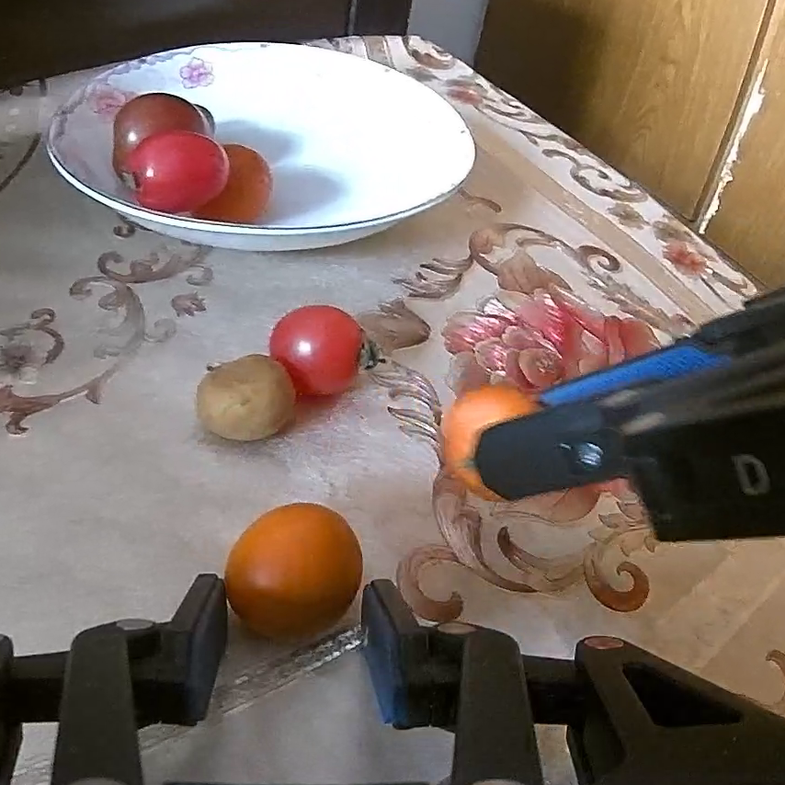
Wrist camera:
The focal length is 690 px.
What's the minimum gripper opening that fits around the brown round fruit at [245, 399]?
approx. 29 millimeters

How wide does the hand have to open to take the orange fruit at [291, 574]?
approx. 31 millimeters

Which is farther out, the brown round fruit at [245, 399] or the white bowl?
the white bowl

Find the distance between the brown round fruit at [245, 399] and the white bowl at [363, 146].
approx. 179 millimeters

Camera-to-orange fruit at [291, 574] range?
approx. 145 millimeters

